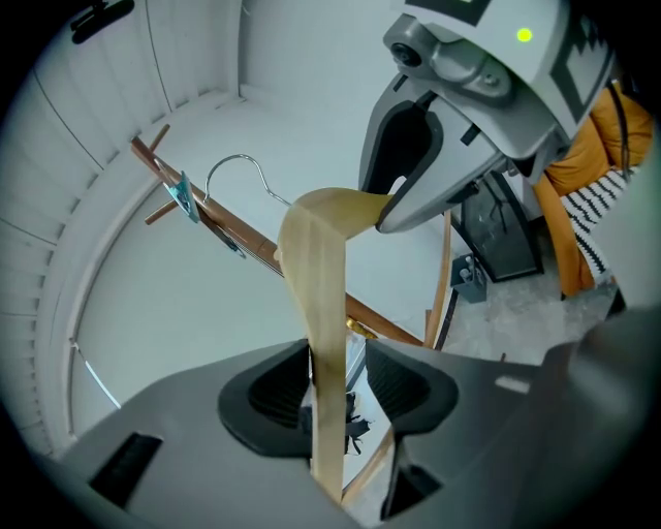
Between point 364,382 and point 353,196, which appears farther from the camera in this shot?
point 364,382

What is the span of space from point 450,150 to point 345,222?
0.093 metres

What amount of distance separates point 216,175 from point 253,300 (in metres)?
0.816

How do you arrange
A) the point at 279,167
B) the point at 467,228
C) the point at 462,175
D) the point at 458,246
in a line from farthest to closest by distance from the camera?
the point at 458,246 > the point at 279,167 > the point at 467,228 > the point at 462,175

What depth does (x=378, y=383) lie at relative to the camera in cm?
6.3

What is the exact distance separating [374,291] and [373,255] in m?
0.223

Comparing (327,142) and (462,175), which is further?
(327,142)

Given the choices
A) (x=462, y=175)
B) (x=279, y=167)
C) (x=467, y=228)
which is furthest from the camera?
(x=279, y=167)

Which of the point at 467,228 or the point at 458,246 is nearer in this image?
the point at 467,228

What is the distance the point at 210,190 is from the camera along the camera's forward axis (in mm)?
731

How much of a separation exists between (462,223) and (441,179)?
2.956ft

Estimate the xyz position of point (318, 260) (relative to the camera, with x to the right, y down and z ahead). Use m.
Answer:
(-0.009, -0.002, 0.111)

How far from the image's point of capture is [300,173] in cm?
92.3

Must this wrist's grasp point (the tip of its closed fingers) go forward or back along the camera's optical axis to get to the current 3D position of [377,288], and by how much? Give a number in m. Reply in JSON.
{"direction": "forward", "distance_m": 0.799}

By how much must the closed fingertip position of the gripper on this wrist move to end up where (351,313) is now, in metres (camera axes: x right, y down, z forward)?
(0.026, 0.032, 0.149)

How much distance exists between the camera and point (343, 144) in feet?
3.432

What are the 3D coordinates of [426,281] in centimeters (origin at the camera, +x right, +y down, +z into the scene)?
(69.8, 13.2, 105.1)

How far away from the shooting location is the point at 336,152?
1.058 metres

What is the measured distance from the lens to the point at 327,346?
0.335 feet

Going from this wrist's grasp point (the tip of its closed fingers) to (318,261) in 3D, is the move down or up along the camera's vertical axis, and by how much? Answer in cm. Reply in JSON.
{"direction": "up", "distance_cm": 5.5}

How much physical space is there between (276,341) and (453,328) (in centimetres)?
128.2

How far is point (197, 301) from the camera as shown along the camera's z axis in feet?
2.562

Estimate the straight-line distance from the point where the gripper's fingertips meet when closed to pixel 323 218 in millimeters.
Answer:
90

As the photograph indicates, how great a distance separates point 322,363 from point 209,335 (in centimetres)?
106.7

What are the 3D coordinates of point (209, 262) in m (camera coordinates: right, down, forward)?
(-0.783, -0.005, 0.847)

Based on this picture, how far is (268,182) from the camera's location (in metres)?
0.844

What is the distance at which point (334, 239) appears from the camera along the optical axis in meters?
0.116
